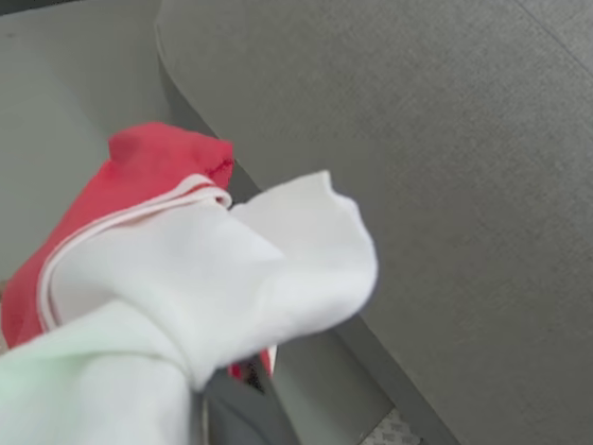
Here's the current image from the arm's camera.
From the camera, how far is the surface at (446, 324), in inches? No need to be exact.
Maybe 15 in.
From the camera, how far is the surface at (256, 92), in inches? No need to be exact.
Maybe 16 in.
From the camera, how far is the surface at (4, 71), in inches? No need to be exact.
Maybe 22 in.
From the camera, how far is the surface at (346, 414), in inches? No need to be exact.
Maybe 21 in.
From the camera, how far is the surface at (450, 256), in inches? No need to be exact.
Maybe 14 in.
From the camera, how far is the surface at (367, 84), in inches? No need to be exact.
Maybe 14 in.
